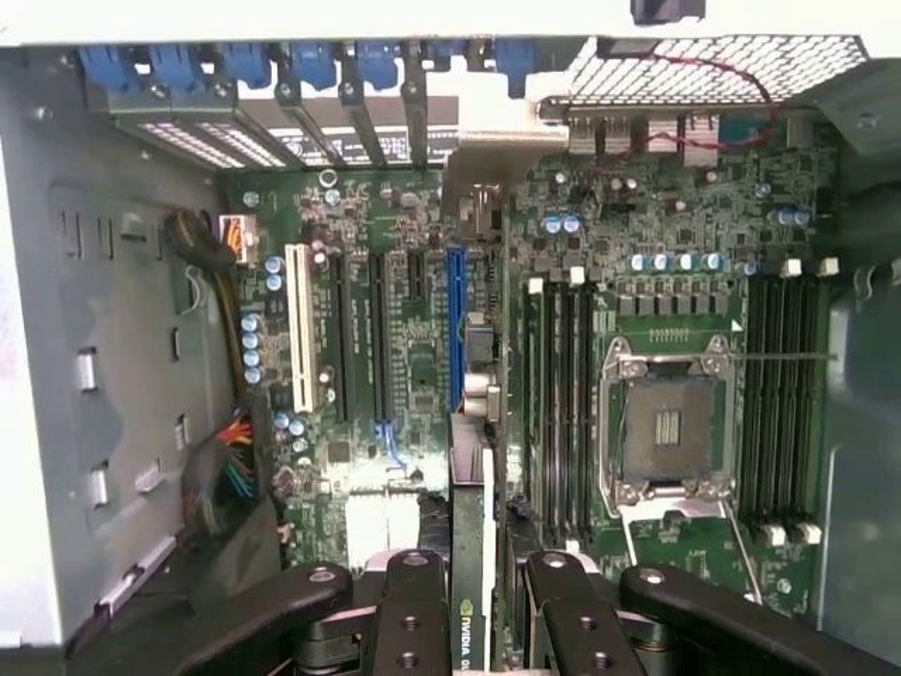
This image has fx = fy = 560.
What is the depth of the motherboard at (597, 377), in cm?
30.8
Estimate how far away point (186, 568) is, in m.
0.21
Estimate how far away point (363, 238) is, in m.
0.29
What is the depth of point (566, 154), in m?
0.28
